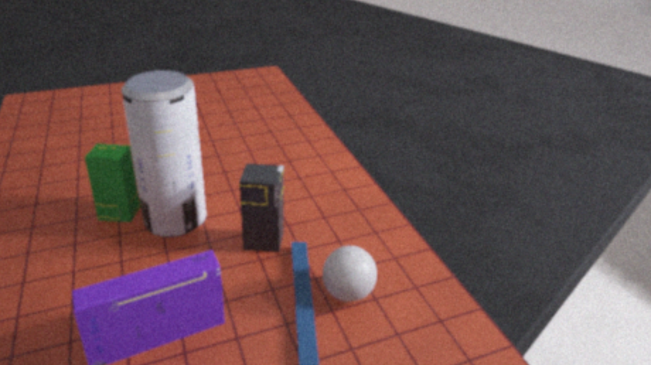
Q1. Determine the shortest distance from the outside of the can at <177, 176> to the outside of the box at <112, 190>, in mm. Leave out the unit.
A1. 11

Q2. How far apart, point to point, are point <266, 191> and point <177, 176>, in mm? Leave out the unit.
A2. 74

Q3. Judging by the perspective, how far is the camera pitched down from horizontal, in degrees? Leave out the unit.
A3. 34

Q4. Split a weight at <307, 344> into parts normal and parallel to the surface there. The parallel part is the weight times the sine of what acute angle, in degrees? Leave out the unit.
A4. 0

